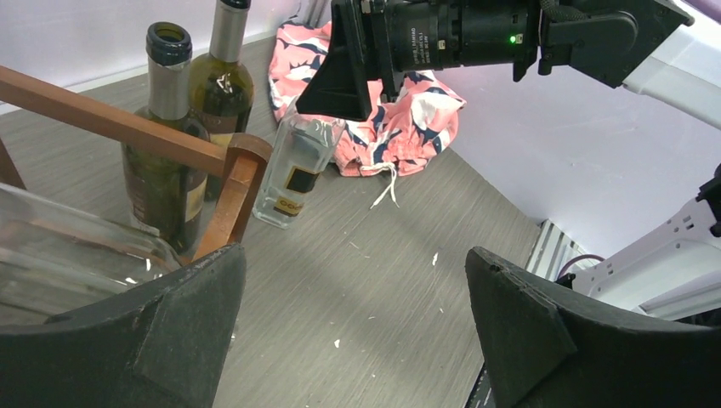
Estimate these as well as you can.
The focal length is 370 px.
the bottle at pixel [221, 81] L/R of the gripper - left
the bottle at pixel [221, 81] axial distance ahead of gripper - 250mm
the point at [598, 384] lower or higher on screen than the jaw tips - lower
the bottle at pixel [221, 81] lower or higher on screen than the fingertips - higher
